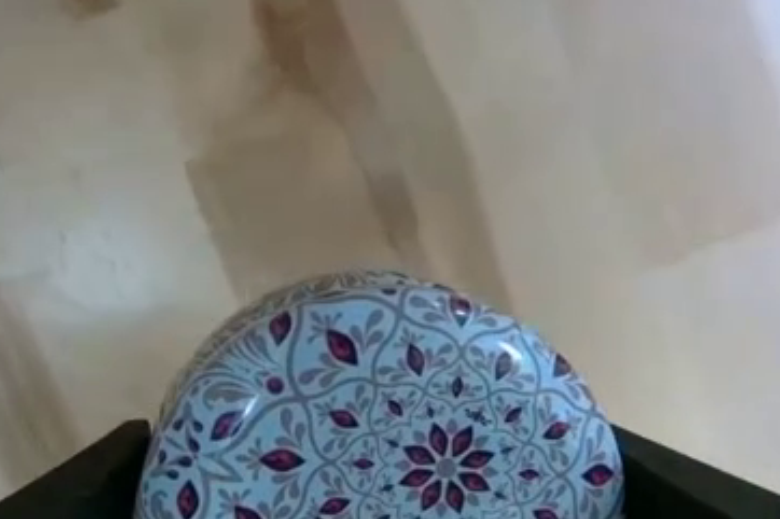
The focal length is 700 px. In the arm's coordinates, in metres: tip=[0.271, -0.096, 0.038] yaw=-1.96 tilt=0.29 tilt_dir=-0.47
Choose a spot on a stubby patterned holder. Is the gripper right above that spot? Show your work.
Stubby patterned holder: at (380, 502)
Where the gripper would land: (380, 458)
Gap right in the picture ≈ -0.003 m
Gap up in the picture ≈ 0.000 m
Picture right, in the arm's axes = (cos(yaw), sin(yaw)) = (cos(-1.96), sin(-1.96)) = (-0.379, -0.925)
Picture up, in the arm's axes = (-sin(yaw), cos(yaw)) = (0.925, -0.379)
Move = gap right × picture right + gap up × picture up = -0.003 × (-0.379, -0.925) + 0.000 × (0.925, -0.379) = (0.001, 0.003) m
Target = tip + move = (0.271, -0.096) + (0.001, 0.003) = (0.272, -0.093) m
Length of the move = √(0.001² + 0.003²) = 0.003 m
Lined up (within 0.02 m)? 0.003 < 0.02, so yes
